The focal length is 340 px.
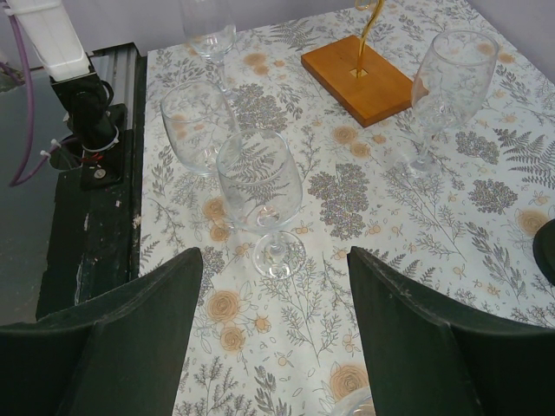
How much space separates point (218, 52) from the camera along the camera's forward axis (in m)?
0.55

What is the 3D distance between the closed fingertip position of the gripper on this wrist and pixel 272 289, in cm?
28.7

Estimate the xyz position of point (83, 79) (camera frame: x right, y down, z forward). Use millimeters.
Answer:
(-281, -192, 488)

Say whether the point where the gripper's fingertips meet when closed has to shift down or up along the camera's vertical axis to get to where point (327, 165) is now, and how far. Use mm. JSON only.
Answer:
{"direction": "up", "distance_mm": 91}

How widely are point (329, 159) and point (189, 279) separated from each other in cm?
42.8

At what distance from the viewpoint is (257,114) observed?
1.972 feet

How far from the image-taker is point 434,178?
0.49 meters

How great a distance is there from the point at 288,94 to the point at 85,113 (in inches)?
13.30

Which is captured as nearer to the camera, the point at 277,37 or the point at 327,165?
the point at 327,165

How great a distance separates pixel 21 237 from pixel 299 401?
1.551 feet

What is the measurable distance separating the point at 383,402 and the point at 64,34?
559mm

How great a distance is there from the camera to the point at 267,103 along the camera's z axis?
0.62 m

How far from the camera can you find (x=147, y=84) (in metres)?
0.69

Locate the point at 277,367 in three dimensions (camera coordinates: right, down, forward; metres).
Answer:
(-0.001, 0.172, 0.377)

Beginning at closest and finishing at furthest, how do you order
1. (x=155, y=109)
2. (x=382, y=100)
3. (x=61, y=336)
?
(x=61, y=336) < (x=382, y=100) < (x=155, y=109)

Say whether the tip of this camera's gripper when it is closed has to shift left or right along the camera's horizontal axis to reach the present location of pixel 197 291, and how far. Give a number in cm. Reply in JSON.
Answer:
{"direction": "left", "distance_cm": 3.3}

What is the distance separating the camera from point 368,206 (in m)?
0.48

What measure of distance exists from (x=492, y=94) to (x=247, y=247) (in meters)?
0.48

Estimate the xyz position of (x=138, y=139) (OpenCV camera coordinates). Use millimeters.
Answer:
(-248, -128, 603)

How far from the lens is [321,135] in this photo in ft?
1.83

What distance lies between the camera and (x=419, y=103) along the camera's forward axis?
0.39m

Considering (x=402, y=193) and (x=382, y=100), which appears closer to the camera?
(x=402, y=193)

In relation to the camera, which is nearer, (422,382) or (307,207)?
(422,382)

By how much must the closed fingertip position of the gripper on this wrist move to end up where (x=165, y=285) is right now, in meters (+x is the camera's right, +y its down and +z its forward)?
(-0.033, 0.003, -0.047)

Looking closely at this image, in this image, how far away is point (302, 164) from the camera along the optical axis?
0.53m

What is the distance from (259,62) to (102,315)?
69.2 cm

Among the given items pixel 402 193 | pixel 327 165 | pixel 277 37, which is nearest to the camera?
pixel 402 193
